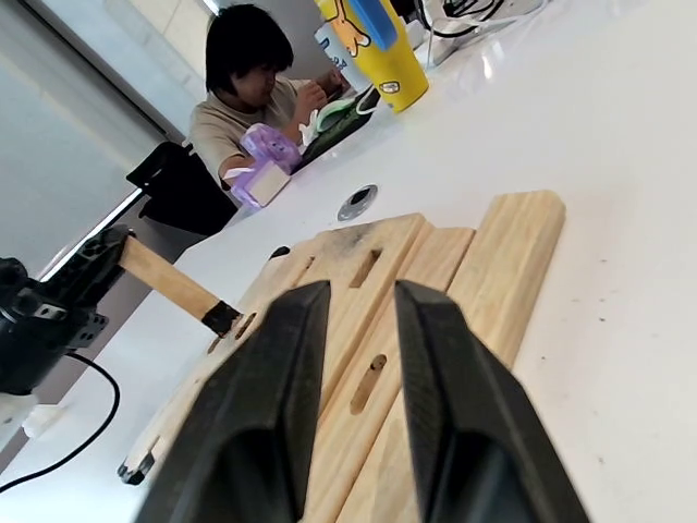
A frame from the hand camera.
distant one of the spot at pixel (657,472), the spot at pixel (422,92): The spot at pixel (422,92).
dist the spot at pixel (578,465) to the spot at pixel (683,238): 10 centimetres.
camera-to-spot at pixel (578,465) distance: 11 centimetres.
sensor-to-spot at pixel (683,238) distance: 14 centimetres.
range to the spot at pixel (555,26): 36 centimetres.
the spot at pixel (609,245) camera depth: 16 centimetres.
